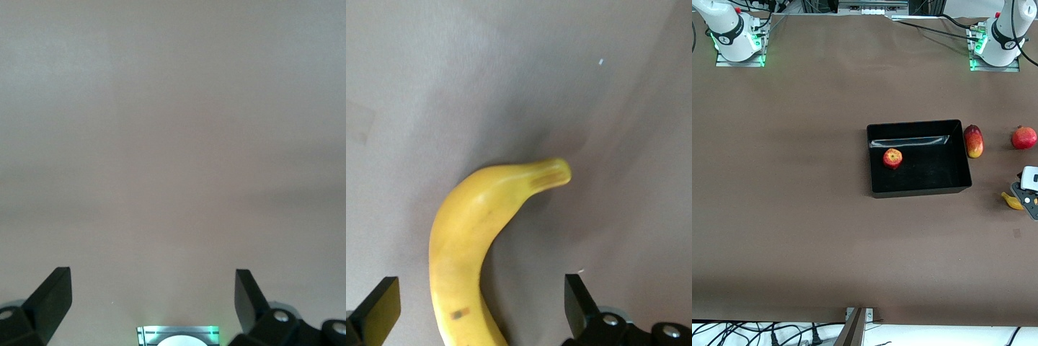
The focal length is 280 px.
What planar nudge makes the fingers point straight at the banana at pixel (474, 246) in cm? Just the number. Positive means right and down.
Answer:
(-0.5, -2.3)
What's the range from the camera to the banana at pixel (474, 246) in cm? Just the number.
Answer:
15.9
